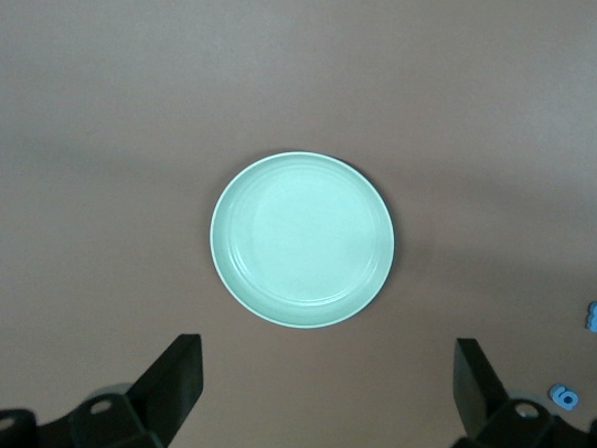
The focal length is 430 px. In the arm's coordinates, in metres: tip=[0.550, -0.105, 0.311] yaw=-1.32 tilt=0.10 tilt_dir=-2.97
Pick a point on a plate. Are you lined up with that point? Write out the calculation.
Plate: at (302, 238)
Going straight down, the gripper lands at: (349, 200)
Gap right in the image ≈ -0.054 m
Gap up in the image ≈ -0.044 m
Image right, in the arm's axes = (cos(yaw), sin(yaw)) = (cos(-1.32), sin(-1.32)) = (0.248, -0.969)
Image up, in the arm's axes = (-sin(yaw), cos(yaw)) = (0.969, 0.248)
Move = gap right · image right + gap up · image up = -0.054 · (0.248, -0.969) + (-0.044) · (0.969, 0.248) = (-0.056, 0.041) m
Goal = tip + move = (0.550, -0.105) + (-0.056, 0.041) = (0.494, -0.064) m
Distance to move = √((-0.056)² + 0.041²) = 0.069 m
Lined up (within 0.02 m)? 0.069 ≥ 0.02, so no
